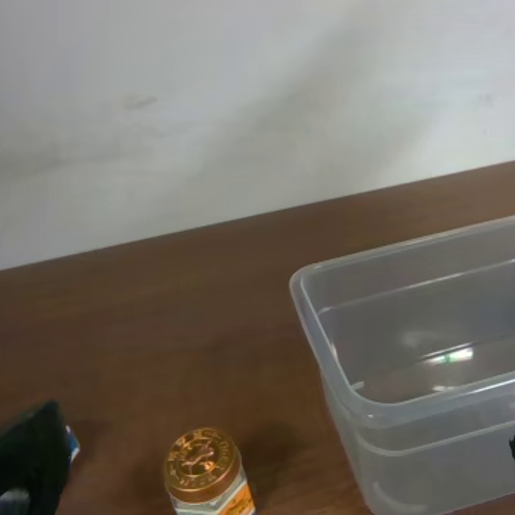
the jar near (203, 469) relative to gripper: 4.6 centimeters left; 12.5 centimeters down; 9.1 centimeters forward.
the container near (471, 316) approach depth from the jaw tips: 21.8 centimeters.
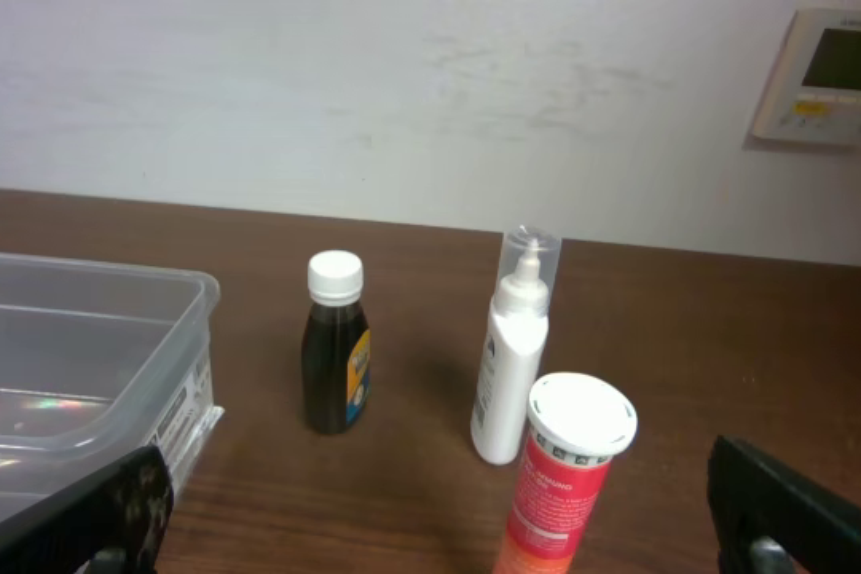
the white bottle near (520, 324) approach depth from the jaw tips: 16.6 centimeters.
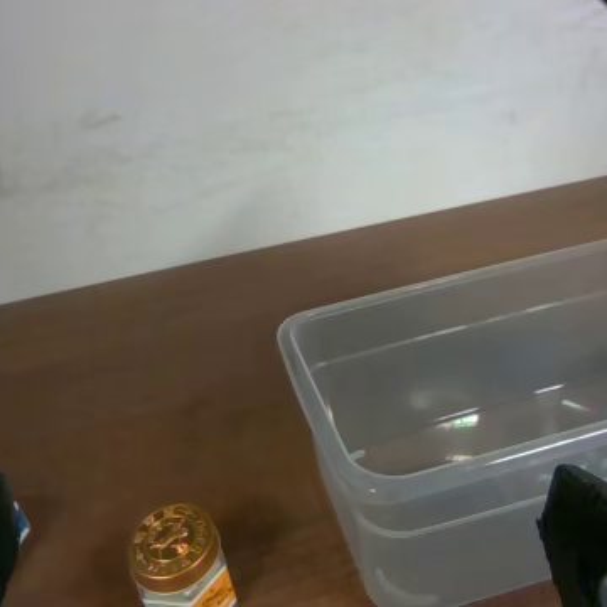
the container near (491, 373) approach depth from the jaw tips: 21.8 centimeters.
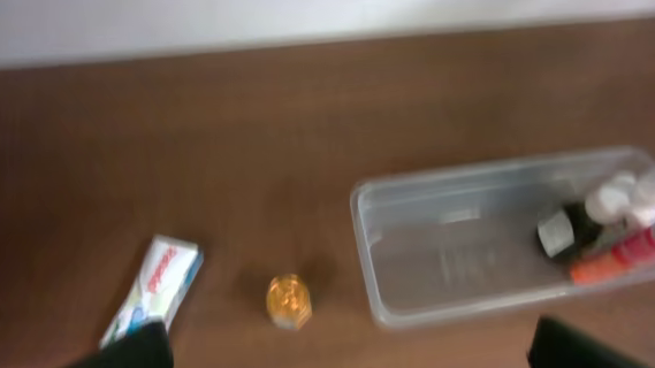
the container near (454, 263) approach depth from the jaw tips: 28.3 centimeters.
